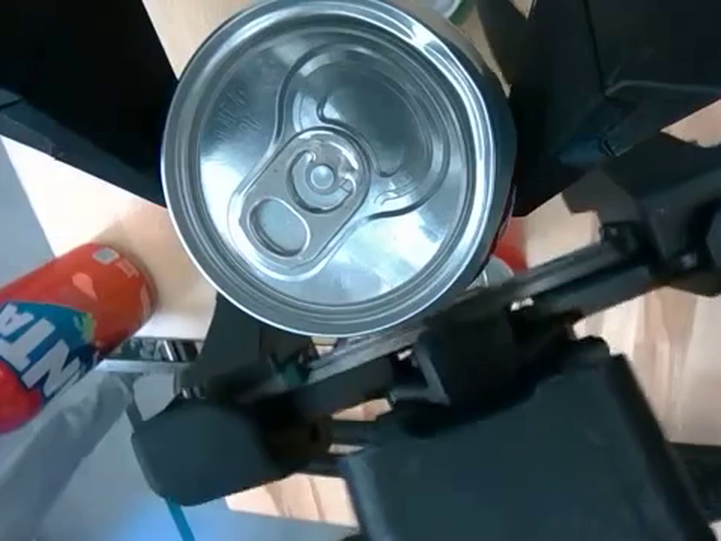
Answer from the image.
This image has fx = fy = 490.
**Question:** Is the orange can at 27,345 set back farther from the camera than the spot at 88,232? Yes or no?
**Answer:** No

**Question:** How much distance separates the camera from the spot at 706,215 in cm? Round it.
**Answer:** Approximately 11 cm

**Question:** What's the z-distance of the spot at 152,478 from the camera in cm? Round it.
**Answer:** Approximately 13 cm

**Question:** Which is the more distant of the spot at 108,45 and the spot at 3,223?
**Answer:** The spot at 3,223

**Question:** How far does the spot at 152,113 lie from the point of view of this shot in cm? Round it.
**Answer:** Approximately 9 cm

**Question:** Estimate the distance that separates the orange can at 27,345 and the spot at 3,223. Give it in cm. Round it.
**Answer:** Approximately 184 cm

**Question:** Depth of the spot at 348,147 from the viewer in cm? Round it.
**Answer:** Approximately 8 cm

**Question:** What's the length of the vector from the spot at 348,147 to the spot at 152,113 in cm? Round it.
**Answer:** Approximately 4 cm

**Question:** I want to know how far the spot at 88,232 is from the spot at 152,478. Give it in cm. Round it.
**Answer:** Approximately 25 cm

